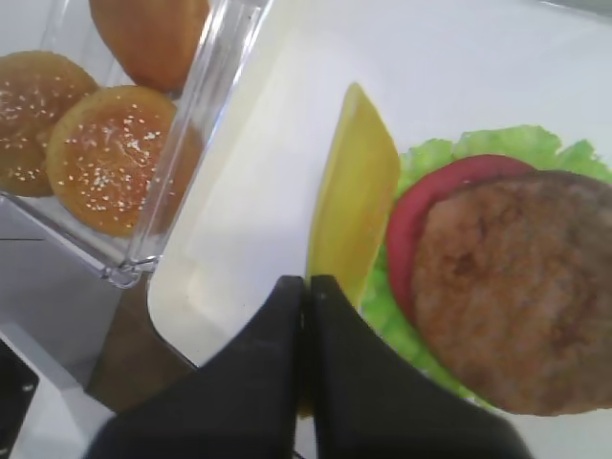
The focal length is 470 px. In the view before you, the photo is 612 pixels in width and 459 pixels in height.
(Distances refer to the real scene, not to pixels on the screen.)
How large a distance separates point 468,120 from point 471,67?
2.6 centimetres

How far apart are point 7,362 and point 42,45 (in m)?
0.275

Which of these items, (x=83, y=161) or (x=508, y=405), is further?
(x=83, y=161)

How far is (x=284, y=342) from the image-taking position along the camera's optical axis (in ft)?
0.274

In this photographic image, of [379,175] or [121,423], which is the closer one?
[121,423]

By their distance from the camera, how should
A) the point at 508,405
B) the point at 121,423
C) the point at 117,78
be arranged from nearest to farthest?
1. the point at 121,423
2. the point at 508,405
3. the point at 117,78

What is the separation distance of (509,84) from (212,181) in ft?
0.561

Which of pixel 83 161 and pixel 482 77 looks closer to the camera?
pixel 482 77

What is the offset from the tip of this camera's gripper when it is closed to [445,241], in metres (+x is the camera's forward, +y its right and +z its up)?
(0.068, 0.055, 0.022)

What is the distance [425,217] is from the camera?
7.75 inches

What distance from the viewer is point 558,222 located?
0.170 metres

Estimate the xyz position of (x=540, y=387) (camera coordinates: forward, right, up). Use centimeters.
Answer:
(16.8, 8.3, -6.2)

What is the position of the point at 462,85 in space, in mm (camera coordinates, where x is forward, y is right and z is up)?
(230, 75, 63)

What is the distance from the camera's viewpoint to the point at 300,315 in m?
0.099

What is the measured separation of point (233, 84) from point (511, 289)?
0.181m

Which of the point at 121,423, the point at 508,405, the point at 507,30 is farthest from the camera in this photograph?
the point at 507,30

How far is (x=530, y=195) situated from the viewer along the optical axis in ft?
0.576

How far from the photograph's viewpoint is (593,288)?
164 mm

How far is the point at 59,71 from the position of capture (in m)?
0.306

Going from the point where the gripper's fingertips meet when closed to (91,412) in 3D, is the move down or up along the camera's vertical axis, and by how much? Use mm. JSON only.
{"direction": "down", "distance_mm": 132}

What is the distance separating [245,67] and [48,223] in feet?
0.543

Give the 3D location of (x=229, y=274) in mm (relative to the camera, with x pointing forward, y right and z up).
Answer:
(284, -48, -36)

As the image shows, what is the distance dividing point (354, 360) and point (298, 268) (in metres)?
0.187

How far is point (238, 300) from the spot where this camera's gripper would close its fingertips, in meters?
0.167

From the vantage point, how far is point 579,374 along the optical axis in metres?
0.163

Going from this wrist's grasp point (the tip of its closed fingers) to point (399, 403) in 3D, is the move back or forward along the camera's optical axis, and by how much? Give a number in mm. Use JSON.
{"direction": "back", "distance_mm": 58}

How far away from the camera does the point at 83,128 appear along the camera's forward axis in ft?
0.910
